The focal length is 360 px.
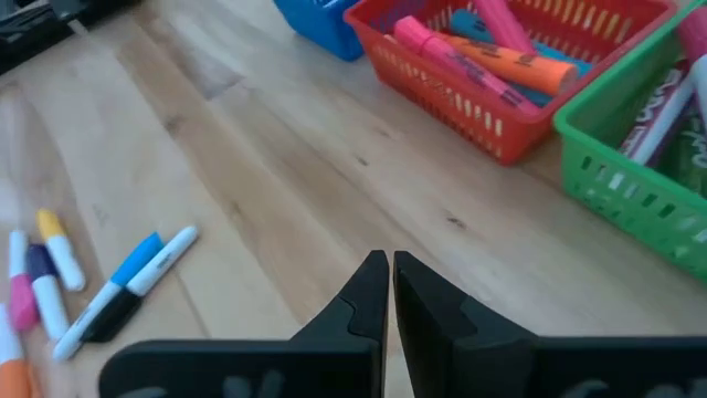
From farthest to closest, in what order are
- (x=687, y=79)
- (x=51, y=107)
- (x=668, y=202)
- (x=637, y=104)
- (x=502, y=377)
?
(x=51, y=107) → (x=637, y=104) → (x=687, y=79) → (x=668, y=202) → (x=502, y=377)

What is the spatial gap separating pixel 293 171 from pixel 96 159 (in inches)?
7.46

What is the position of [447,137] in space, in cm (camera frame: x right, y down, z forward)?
(6.2, -4.2, 23.9)

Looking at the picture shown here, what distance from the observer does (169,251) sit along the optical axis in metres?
0.227

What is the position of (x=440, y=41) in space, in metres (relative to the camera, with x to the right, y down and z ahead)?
(0.056, -0.103, 0.231)

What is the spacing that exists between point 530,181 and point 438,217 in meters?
0.058

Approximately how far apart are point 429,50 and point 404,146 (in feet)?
0.208

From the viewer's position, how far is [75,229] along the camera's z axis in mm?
268

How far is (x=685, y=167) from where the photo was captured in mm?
175

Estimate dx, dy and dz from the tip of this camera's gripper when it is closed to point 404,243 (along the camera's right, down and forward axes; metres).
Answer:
(0.018, 0.006, 0.096)

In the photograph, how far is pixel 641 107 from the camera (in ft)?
0.633

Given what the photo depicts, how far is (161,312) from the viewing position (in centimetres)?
21.4

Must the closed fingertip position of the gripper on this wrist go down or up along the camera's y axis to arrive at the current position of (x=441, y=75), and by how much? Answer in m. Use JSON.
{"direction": "up", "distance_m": 0.088}

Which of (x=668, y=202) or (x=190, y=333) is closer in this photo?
(x=668, y=202)

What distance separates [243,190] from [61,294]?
0.138 metres

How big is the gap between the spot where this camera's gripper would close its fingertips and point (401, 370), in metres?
0.088

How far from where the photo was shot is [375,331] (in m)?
0.061

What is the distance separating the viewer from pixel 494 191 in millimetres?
211

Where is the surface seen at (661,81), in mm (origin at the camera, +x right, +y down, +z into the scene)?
(157, -61, 181)

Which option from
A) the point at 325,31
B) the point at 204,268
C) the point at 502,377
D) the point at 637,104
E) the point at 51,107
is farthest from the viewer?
the point at 51,107

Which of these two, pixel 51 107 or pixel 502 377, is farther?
pixel 51 107

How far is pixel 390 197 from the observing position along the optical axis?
223 millimetres

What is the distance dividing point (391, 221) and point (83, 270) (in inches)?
8.43

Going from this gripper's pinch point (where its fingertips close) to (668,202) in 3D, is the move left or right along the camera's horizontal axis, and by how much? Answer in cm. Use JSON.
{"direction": "right", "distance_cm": 11.3}

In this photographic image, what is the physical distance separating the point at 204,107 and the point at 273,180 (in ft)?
0.388

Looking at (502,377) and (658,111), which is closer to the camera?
(502,377)

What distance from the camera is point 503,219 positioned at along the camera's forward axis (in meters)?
0.200
